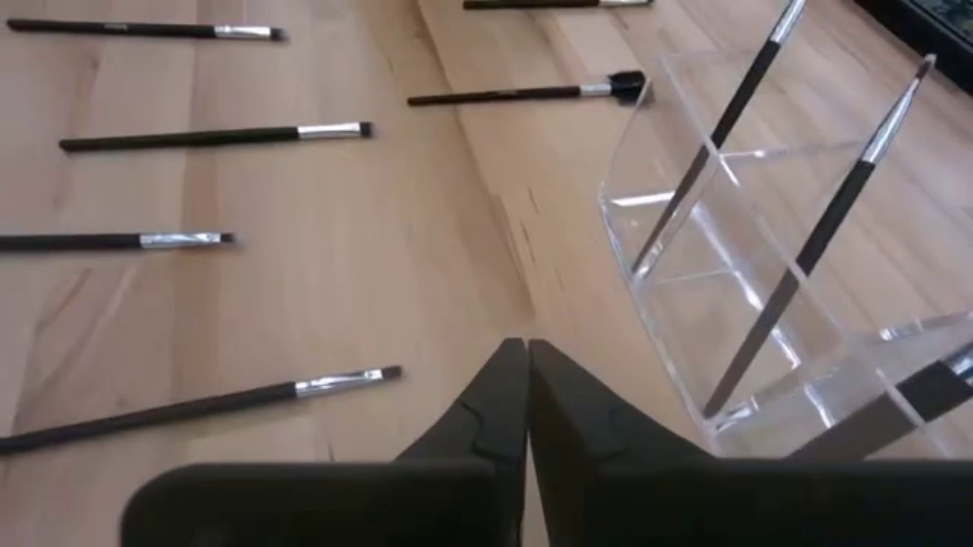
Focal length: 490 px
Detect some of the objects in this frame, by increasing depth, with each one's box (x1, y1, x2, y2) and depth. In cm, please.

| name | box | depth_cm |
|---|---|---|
| black makeup brush | [0, 366, 403, 456] | 17.7 |
| black makeup brush | [0, 232, 236, 254] | 20.1 |
| black makeup brush | [8, 18, 287, 41] | 27.1 |
| black makeup brush | [407, 70, 646, 106] | 30.8 |

